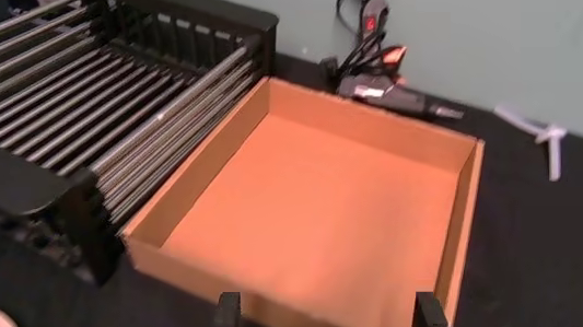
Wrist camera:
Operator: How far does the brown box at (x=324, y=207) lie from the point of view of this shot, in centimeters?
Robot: That's 34.3 centimeters.
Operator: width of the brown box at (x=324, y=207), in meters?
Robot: That'd be about 0.203 meters.
